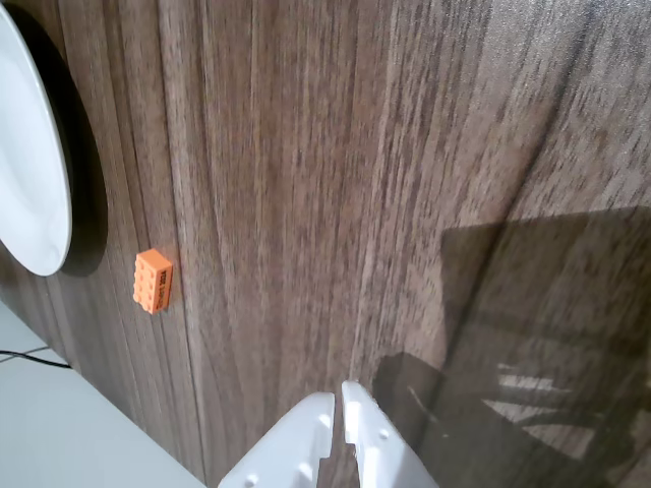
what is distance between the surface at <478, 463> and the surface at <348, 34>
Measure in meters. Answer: 0.151
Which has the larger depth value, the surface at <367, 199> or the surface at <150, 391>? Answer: surface at <150, 391>
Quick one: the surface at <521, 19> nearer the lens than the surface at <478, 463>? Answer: yes
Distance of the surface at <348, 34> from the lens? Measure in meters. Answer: 0.108
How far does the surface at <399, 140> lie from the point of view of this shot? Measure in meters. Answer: 0.109
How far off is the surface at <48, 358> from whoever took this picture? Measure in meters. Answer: 0.390
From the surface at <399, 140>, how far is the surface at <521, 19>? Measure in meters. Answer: 0.039
